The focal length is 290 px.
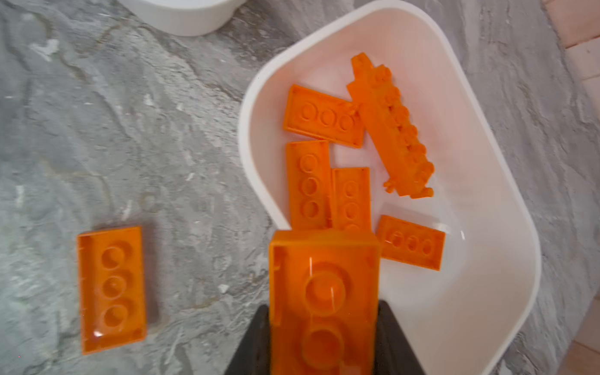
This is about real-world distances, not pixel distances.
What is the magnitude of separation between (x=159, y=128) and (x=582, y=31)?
1.641 feet

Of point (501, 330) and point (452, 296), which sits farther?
point (452, 296)

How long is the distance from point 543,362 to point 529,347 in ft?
0.100

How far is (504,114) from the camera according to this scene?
0.299m

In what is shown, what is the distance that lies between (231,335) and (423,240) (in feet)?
0.547

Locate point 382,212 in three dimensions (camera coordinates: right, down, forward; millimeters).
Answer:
(71, 20, 250)

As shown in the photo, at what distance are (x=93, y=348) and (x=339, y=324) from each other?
17.4 centimetres

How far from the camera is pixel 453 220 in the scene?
10.70 inches

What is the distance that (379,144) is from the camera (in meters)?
0.226

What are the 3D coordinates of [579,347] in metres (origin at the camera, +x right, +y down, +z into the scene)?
(0.382, 0.202, 0.396)

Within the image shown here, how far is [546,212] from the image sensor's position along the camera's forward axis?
0.326 metres

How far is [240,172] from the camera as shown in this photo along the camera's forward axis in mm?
215

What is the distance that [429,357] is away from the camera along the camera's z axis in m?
0.235

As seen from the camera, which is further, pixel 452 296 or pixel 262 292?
pixel 452 296

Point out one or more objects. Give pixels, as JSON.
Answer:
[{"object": "orange studded brick", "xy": [325, 268]}]

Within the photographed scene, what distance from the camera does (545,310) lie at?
1.080 ft

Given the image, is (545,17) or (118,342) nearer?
(118,342)

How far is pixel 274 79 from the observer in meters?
0.163
